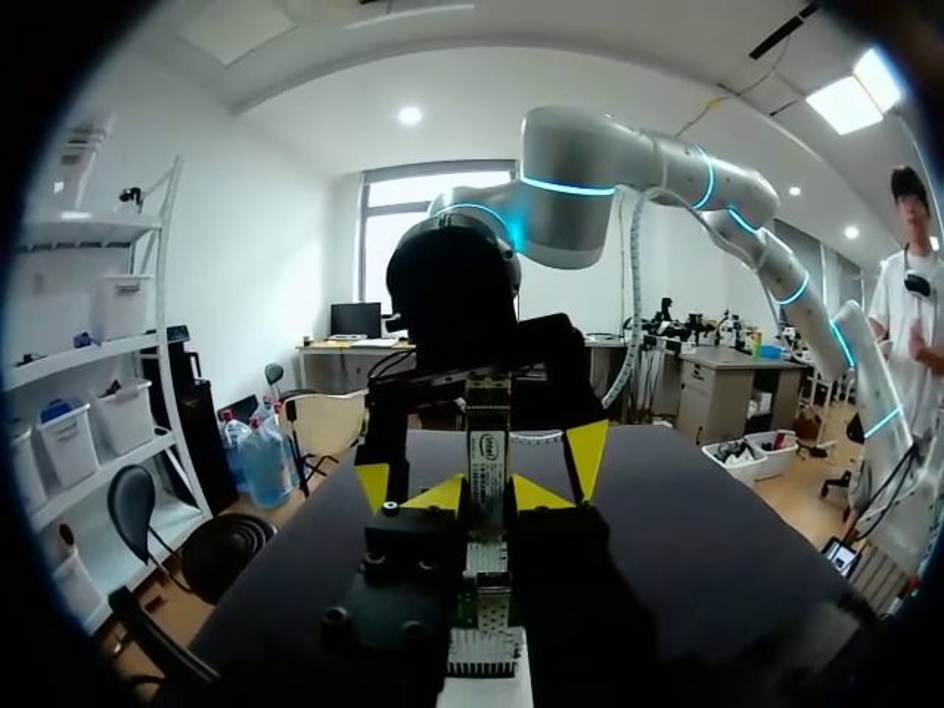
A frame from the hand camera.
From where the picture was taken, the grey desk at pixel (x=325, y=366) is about 284.7 cm away.
